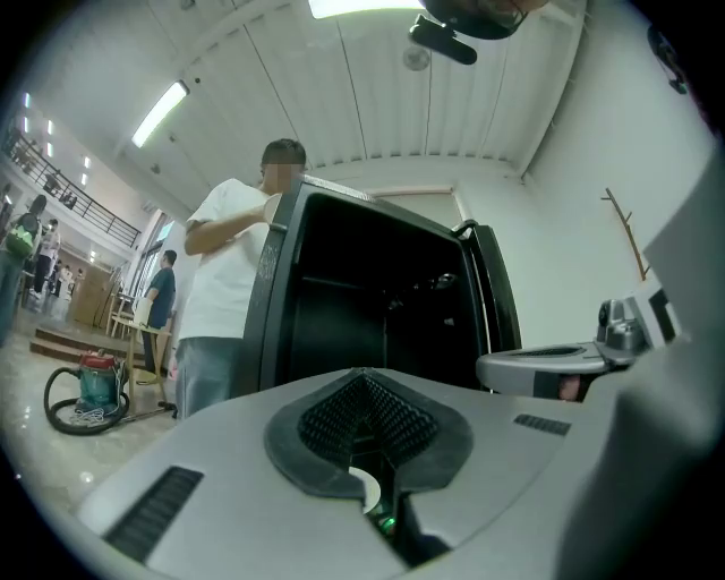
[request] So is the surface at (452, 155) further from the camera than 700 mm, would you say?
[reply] yes
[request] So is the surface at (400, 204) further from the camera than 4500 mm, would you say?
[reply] no
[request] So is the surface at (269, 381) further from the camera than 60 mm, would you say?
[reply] yes
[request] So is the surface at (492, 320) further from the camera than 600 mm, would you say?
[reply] no
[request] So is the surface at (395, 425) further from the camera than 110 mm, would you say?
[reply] no
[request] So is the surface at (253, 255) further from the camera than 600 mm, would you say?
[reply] no
